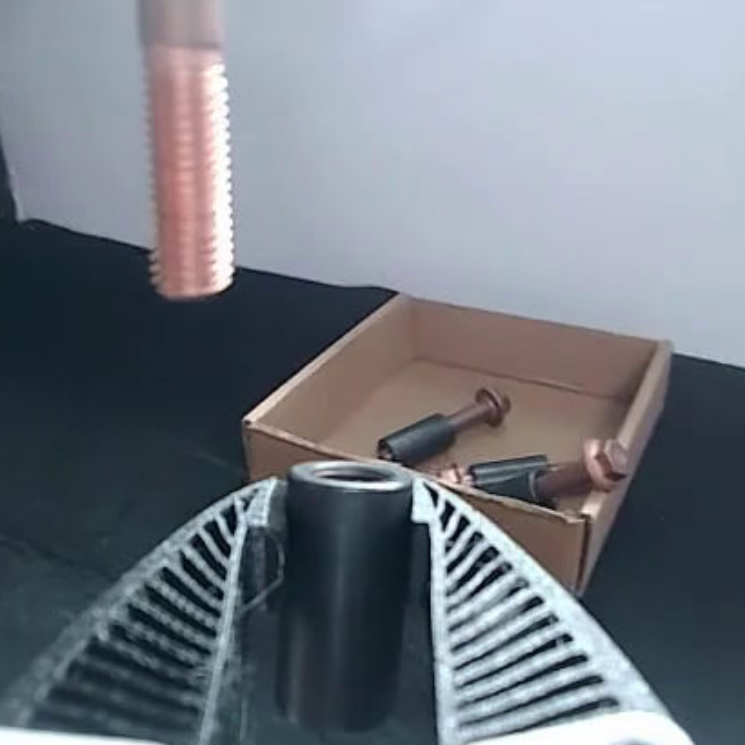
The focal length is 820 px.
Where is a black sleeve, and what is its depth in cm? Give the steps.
Position in the image: (351, 589)
Edge pixels: (331, 731), (353, 462)
Apparent size = √((353 − 331)² + (731 − 462)²) = 270 px
True size ≈ 4.0 cm
Distance from the camera = focal length × true size ÷ apparent size = 820 × 4.0 ÷ 270 = 12.1 cm
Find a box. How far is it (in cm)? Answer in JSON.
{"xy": [627, 442], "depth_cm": 32.6}
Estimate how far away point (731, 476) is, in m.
0.370
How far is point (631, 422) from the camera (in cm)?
33.8
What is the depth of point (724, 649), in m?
0.285
